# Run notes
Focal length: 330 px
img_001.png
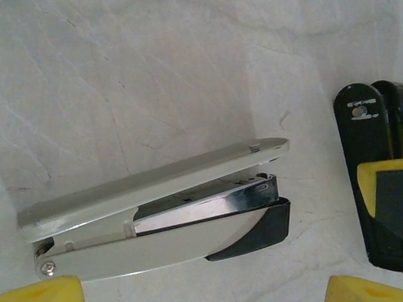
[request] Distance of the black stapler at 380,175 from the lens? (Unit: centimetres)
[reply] That's 21.4 centimetres.
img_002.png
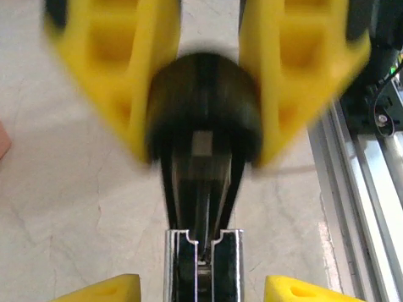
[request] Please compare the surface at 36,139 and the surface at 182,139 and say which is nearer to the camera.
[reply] That would be the surface at 182,139.
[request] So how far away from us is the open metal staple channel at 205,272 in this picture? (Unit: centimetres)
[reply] Looks like 6.9 centimetres.
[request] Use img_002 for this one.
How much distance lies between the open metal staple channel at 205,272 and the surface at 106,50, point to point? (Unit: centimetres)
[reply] roughly 5.4 centimetres
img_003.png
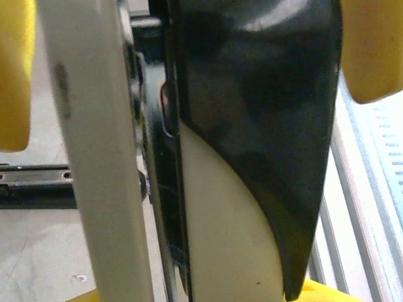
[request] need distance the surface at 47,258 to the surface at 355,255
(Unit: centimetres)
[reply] Just about 26.1 centimetres.
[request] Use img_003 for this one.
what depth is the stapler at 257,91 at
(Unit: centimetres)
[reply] It's about 4.6 centimetres away.
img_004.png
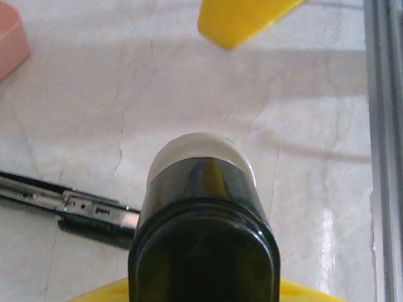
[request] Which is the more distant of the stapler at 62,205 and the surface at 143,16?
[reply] I think the surface at 143,16.
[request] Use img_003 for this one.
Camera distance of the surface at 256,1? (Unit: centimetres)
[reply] The camera is 4.2 centimetres from the surface at 256,1.
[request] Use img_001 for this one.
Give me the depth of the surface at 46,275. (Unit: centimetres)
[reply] That's 14.2 centimetres.
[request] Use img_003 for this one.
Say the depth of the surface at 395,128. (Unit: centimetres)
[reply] That's 36.7 centimetres.
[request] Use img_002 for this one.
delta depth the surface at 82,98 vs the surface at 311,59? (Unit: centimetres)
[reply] That's about 37.6 centimetres.
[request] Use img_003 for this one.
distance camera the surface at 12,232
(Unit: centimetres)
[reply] Looks like 26.0 centimetres.
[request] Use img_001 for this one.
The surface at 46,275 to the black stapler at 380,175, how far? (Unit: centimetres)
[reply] It's about 20.2 centimetres.
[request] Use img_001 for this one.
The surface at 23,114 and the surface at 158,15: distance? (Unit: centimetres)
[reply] Looks like 9.4 centimetres.
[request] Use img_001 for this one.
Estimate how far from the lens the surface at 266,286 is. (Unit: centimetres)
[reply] 22.7 centimetres.
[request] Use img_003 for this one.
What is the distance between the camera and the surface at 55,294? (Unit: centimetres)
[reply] About 24.4 centimetres from the camera.
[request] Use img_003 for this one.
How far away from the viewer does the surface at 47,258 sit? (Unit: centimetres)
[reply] Maybe 25.5 centimetres.
